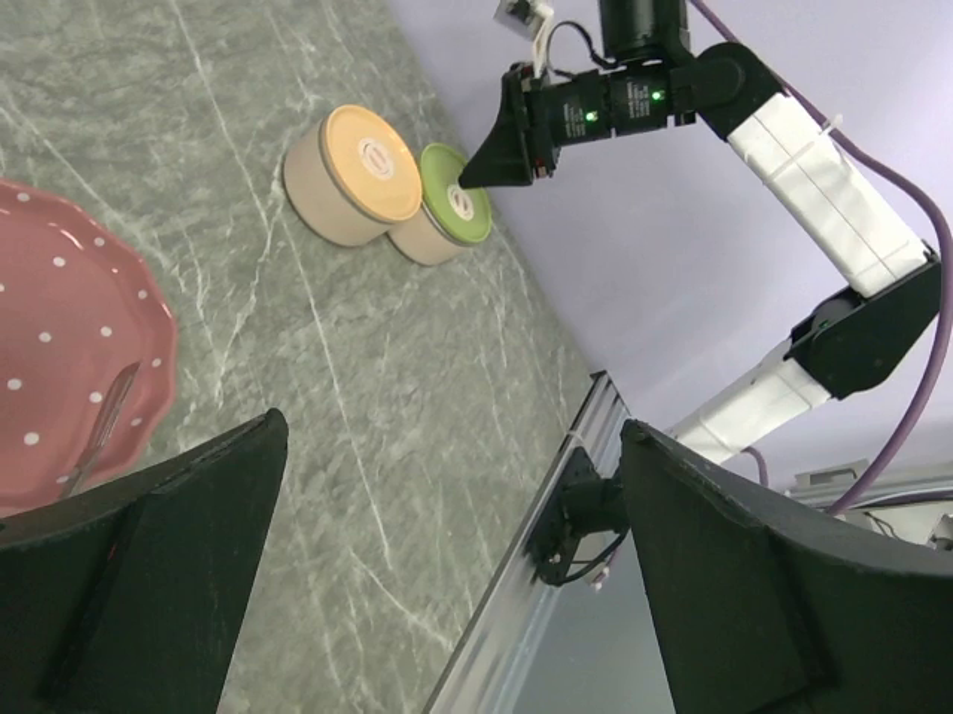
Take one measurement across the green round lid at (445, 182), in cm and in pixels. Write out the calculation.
Actual span ≈ 11.2 cm
Endpoints: (425, 149), (481, 240)
Span in pixels = √((481 − 425)² + (240 − 149)²) = 107 px
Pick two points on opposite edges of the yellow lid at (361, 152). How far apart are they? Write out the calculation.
Actual span ≈ 11.2 cm
Endpoints: (329, 115), (414, 212)
Span in pixels = √((414 − 329)² + (212 − 115)²) = 129 px
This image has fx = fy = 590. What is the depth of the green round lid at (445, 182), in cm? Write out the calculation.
Distance = focal length × actual span ÷ span in pixels = 590 × 11.2 ÷ 107 = 61.8 cm
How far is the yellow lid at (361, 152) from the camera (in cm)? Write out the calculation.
Distance = focal length × actual span ÷ span in pixels = 590 × 11.2 ÷ 129 = 51.2 cm
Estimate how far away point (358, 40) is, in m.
0.699
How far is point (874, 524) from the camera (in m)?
0.826
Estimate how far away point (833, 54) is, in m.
0.644
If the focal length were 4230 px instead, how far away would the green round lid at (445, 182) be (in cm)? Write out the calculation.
Distance = focal length × actual span ÷ span in pixels = 4230 × 11.2 ÷ 107 = 442.8 cm
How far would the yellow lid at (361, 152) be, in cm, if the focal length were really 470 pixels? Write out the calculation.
Distance = focal length × actual span ÷ span in pixels = 470 × 11.2 ÷ 129 = 40.8 cm
